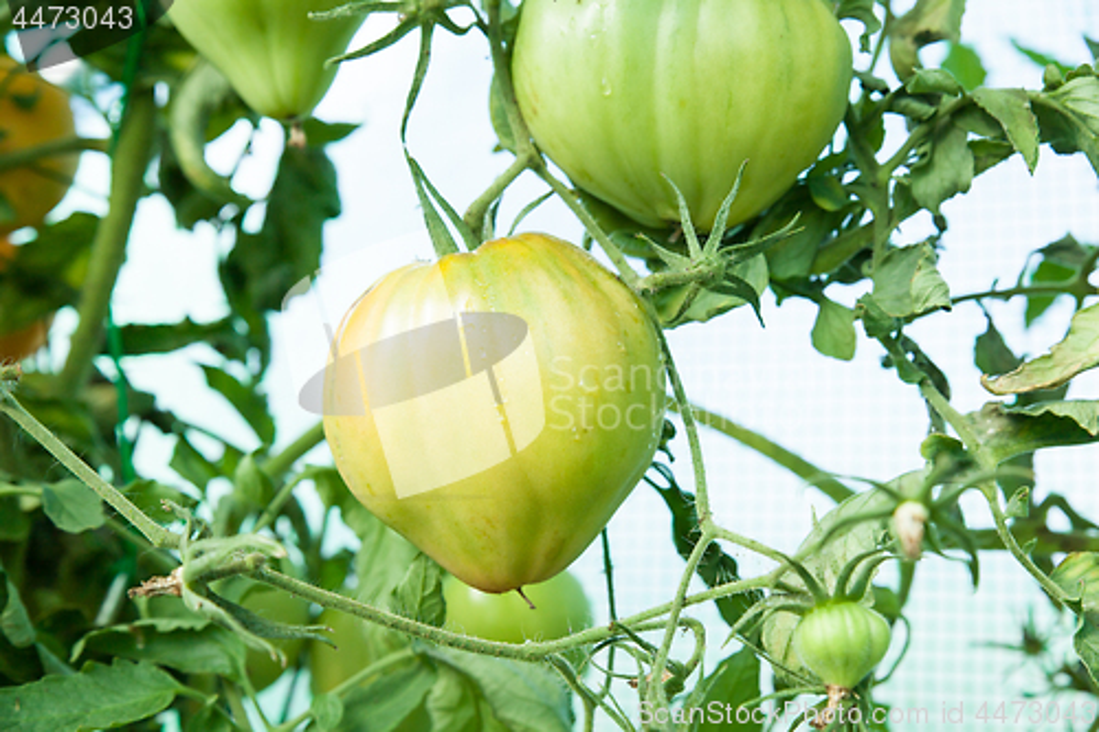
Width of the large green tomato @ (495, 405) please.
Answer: About 8.1 centimeters
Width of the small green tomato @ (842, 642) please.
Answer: About 2.1 centimeters
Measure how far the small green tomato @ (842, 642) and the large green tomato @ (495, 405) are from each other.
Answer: About 9.7 centimeters
